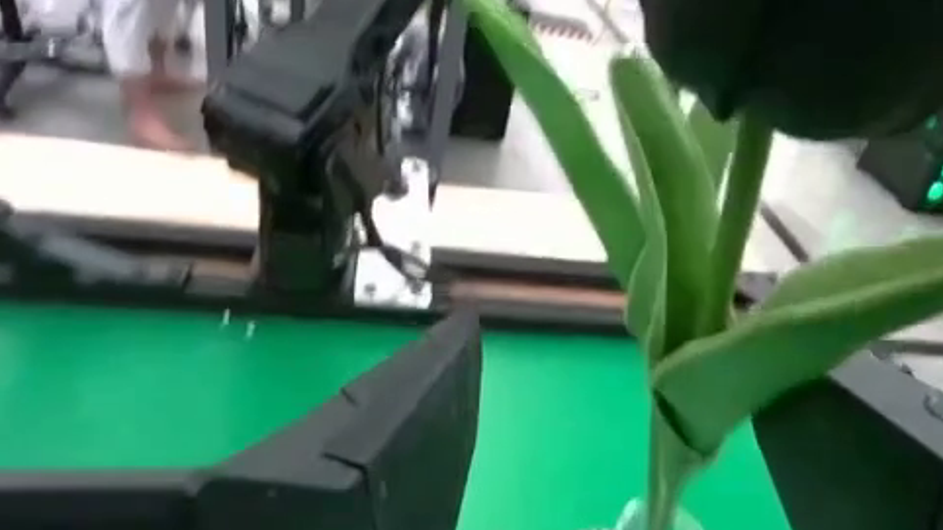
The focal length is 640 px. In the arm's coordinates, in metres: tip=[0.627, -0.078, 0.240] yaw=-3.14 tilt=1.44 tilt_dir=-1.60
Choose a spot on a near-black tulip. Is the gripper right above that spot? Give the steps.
Near-black tulip: at (836, 4)
Spot straight below the gripper: (600, 342)
Error right in the image ~ 0.004 m
Error up in the image ~ -0.026 m, ignoring height (the point only appears above the landing spot because of the viewpoint)
Image right, in the arm's axes = (cos(yaw), sin(yaw)) = (cos(-3.14), sin(-3.14)) = (-1.000, -0.002)
Image up, in the arm's axes = (-sin(yaw), cos(yaw)) = (0.002, -1.000)
Move = error right * image right + error up * image up = 0.004 * (-1.000, -0.002) + (-0.026) * (0.002, -1.000) = (-0.004, 0.026) m
New position = tip + move = (0.627, -0.078) + (-0.004, 0.026) = (0.623, -0.052) m
Distance to move = sqrt((-0.004)**2 + 0.026**2) = 0.026 m
Lined up (within 0.02 m)? 0.026 >= 0.02, so no
